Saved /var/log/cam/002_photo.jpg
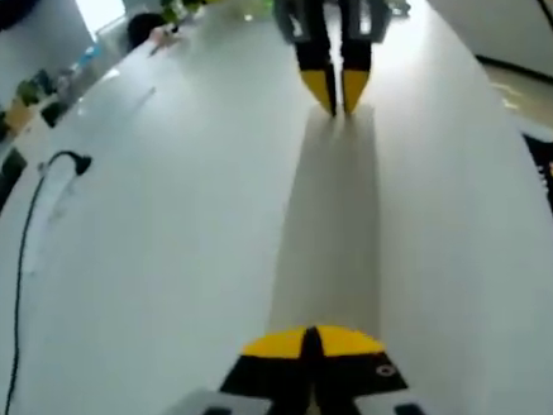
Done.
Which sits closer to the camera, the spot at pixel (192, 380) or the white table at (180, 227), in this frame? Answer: spot at pixel (192, 380)
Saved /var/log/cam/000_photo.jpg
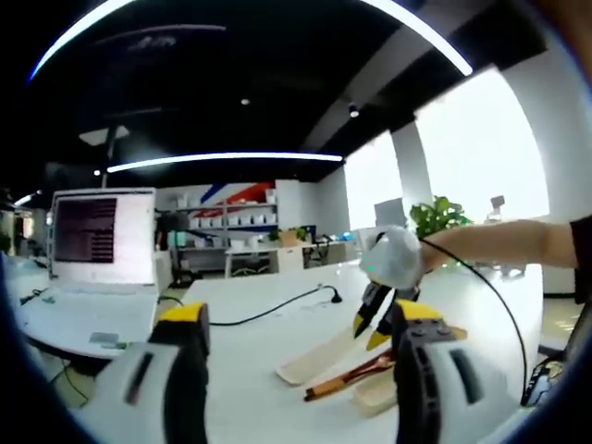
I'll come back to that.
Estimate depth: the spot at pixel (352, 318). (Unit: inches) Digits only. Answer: 17.4
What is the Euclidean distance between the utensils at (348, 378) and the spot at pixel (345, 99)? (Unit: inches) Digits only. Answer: 114.3
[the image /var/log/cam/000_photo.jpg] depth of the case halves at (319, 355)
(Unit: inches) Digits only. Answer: 11.6
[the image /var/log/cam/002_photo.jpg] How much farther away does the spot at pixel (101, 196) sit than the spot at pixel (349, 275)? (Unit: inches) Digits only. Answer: 5.5
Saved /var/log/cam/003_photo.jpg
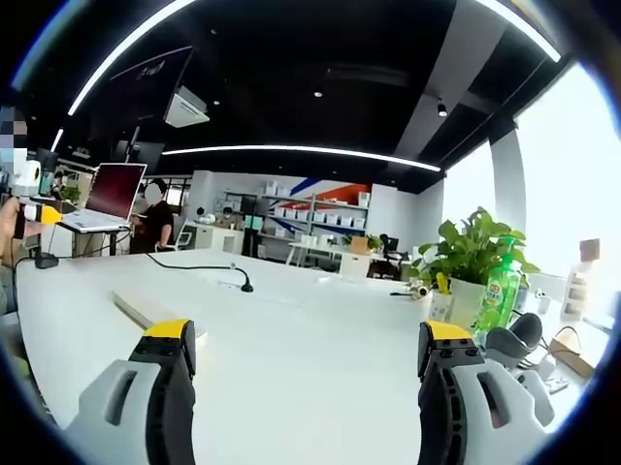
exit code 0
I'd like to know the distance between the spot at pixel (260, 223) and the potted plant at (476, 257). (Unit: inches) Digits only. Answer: 153.1
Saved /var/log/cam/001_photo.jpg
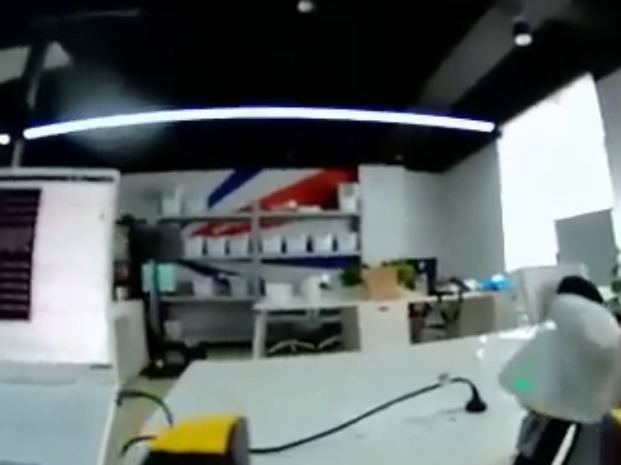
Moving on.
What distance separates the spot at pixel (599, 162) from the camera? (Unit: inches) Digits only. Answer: 104.7
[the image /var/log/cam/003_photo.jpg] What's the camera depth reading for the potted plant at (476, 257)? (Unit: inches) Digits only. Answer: 17.5
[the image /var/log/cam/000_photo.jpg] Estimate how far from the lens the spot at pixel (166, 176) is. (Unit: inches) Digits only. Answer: 172.8
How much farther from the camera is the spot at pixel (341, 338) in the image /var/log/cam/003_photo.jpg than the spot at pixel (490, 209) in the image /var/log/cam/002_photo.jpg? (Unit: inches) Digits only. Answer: 8.4
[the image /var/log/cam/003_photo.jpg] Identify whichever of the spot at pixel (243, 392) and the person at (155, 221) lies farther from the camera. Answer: person at (155, 221)
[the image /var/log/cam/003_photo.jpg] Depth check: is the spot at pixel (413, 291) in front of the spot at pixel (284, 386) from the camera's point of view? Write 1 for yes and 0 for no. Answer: 0
